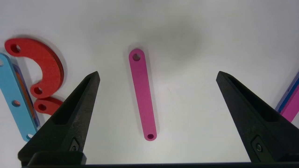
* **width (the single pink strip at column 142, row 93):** 1.8 cm
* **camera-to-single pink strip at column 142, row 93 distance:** 18.7 cm
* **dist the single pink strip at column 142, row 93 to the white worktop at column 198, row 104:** 7.8 cm
